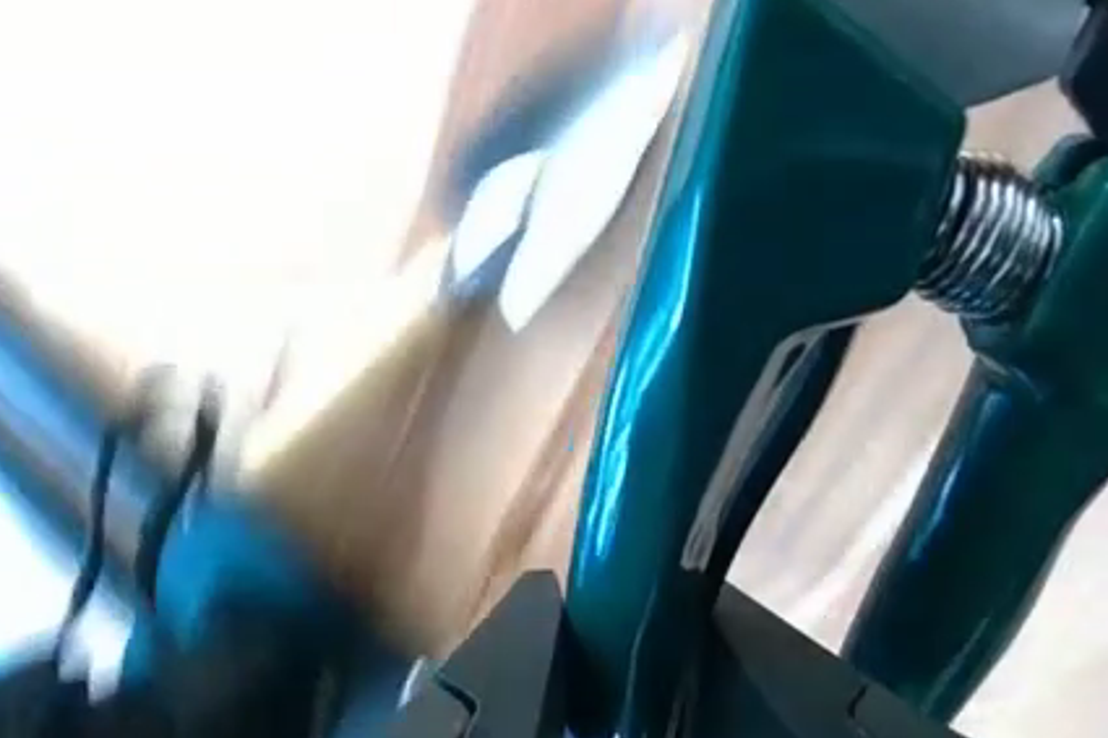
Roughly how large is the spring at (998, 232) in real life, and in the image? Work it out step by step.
Physical span: about 1.2 cm
Endpoints: (970, 316), (1019, 173)
Span in the image = sqrt((1019 - 970)^2 + (316 - 173)^2) = 151 px
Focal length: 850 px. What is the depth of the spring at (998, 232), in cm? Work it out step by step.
Distance = focal length * physical span / span in the image = 850 * 1.2 / 151 = 6.8 cm
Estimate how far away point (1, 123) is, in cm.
33.4
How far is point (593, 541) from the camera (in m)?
0.081
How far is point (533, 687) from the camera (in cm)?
7.2
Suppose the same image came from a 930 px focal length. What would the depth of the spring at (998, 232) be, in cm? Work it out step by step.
Distance = focal length * physical span / span in the image = 930 * 1.2 / 151 = 7.4 cm
